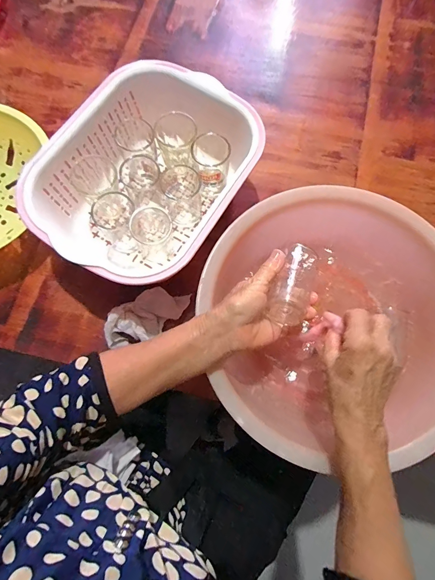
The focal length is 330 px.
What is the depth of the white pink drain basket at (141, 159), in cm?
46.3
